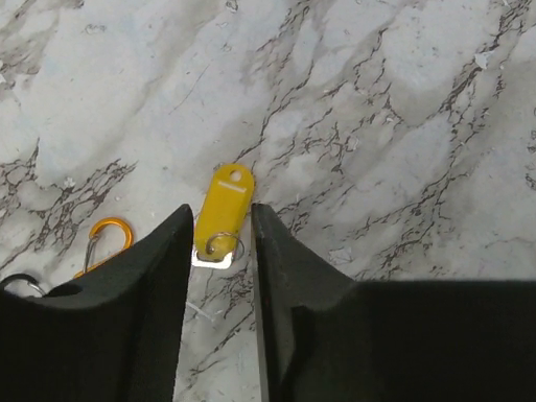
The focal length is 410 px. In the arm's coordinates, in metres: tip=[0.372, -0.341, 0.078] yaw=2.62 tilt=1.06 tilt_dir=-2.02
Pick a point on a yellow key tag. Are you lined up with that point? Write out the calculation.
Yellow key tag: at (232, 185)
Where the gripper would land if lowered vertically: (239, 219)
Gap right in the picture ~ -0.003 m
Gap up in the picture ~ 0.017 m
Picture right, in the arm's axes = (cos(yaw), sin(yaw)) = (cos(2.62), sin(2.62)) = (-0.867, 0.498)
Picture up, in the arm's axes = (-sin(yaw), cos(yaw)) = (-0.498, -0.867)
Move = gap right * picture right + gap up * picture up = -0.003 * (-0.867, 0.498) + 0.017 * (-0.498, -0.867) = (-0.006, -0.016) m
Target = tip + move = (0.372, -0.341) + (-0.006, -0.016) = (0.366, -0.357) m
Distance to move = sqrt((-0.006)**2 + (-0.016)**2) = 0.017 m
Lined up (within 0.02 m)? 0.017 < 0.02, so yes
